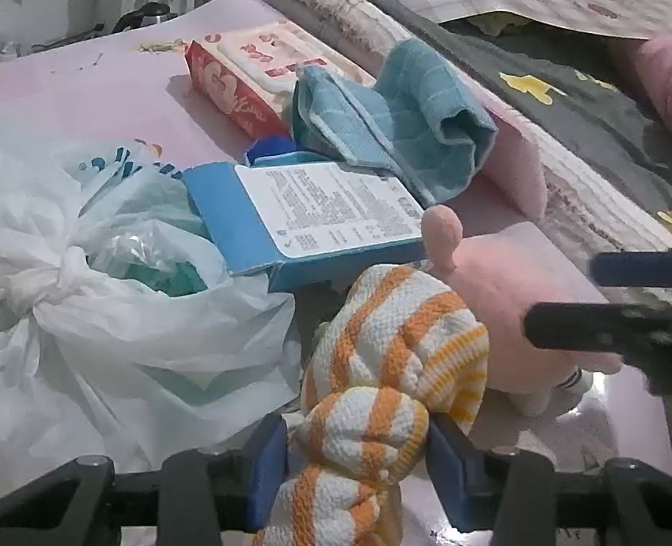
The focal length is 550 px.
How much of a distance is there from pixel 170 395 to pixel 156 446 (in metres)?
0.022

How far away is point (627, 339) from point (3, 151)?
0.875ft

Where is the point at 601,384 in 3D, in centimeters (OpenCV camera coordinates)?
(17.3, 7.2, 32.6)

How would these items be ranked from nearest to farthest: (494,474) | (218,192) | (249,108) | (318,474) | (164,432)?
(494,474), (318,474), (164,432), (218,192), (249,108)

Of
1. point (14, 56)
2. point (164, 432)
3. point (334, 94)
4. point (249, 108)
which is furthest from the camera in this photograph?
point (14, 56)

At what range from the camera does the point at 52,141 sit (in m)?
0.245

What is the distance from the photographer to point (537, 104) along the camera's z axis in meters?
0.542

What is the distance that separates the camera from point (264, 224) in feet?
0.842

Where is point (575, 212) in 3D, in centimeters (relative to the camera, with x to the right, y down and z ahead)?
(19.5, -5.1, 41.9)

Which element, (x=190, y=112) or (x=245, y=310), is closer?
(x=245, y=310)

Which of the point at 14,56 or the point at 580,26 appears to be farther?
the point at 14,56

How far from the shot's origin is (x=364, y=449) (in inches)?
4.87

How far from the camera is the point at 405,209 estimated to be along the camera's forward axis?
0.311 meters

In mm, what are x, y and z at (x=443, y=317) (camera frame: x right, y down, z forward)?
(29, 12, 146)

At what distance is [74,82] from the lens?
0.503 metres

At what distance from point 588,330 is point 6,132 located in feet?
0.896

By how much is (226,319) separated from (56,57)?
50.9cm

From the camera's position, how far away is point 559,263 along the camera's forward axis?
39.3 cm

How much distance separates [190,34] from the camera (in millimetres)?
602

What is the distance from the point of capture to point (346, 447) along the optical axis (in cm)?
12.4

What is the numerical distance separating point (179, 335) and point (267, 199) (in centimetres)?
9.5

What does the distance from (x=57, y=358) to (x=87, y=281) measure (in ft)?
0.102

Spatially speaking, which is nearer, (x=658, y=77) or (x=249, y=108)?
(x=249, y=108)
